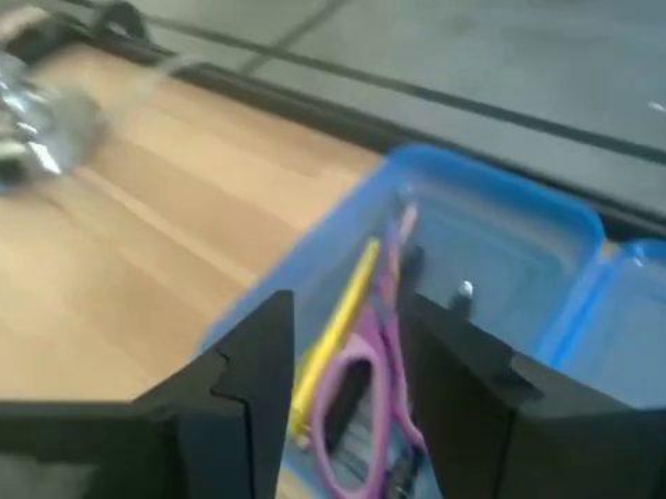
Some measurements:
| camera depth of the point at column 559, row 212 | 0.30m. |
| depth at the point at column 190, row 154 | 0.40m. |
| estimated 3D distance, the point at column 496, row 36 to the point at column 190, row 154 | 2.08m. |
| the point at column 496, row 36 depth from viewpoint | 2.07m. |
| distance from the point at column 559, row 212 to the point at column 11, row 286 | 0.39m. |
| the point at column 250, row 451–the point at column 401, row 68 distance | 2.09m. |
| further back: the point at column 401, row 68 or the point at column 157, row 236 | The point at column 401, row 68. |
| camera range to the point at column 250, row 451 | 0.07m. |
